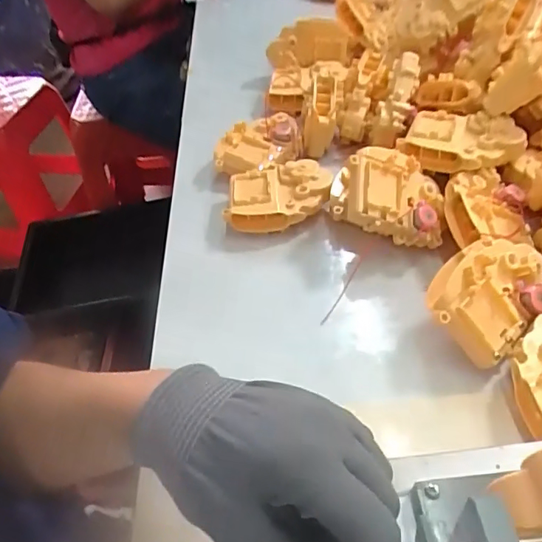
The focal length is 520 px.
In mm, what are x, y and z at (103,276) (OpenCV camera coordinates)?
(-431, 14, 1336)

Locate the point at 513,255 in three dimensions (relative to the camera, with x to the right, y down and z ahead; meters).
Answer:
(0.172, -0.011, 0.368)

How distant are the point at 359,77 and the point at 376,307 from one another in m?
0.244

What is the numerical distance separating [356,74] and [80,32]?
2.436ft

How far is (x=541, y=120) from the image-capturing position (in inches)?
18.23

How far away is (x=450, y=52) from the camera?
547 mm

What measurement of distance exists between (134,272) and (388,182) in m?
0.975

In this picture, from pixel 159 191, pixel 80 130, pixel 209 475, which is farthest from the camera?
pixel 159 191

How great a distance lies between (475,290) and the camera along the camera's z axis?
0.351 meters

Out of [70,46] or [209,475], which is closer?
[209,475]

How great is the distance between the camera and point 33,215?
1.300 meters

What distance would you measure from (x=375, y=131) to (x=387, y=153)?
0.098 m

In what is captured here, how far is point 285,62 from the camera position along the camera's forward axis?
653mm

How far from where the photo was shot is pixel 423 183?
43.7cm

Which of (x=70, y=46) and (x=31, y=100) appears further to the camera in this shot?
(x=31, y=100)

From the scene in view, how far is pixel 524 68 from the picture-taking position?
42.8 centimetres

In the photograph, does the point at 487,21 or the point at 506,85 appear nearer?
the point at 506,85

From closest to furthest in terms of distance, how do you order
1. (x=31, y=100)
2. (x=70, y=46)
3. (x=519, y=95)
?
(x=519, y=95) → (x=70, y=46) → (x=31, y=100)

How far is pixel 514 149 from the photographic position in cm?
43.9

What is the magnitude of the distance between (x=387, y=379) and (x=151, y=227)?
0.907m

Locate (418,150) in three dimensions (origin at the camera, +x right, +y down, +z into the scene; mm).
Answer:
(130, -106, 457)

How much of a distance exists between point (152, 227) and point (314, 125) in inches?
29.45

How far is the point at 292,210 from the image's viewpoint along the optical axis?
45.7 cm
